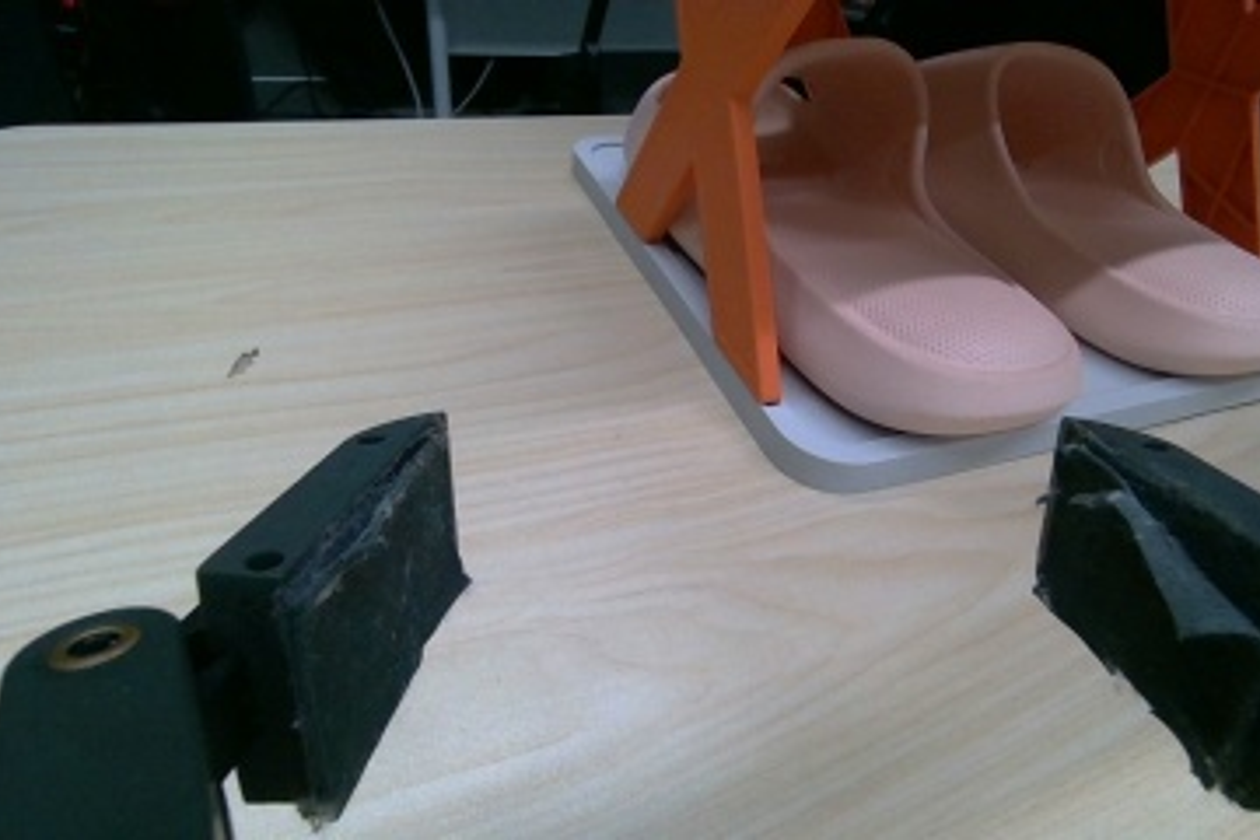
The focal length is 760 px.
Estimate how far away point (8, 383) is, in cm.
21.9
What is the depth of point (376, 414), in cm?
22.7
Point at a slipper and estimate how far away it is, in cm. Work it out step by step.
Pixel: (1044, 194)
Opposite edges: (946, 56), (1237, 374)
Size in the image = √((1237 - 946)² + (374 - 56)²) = 431 px
Real size ≈ 16.7 cm
Distance from the camera = focal length × real size / size in the image = 760 × 16.7 / 431 = 29.4 cm
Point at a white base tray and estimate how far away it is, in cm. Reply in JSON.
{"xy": [838, 453], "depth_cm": 22.0}
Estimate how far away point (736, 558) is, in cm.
20.0
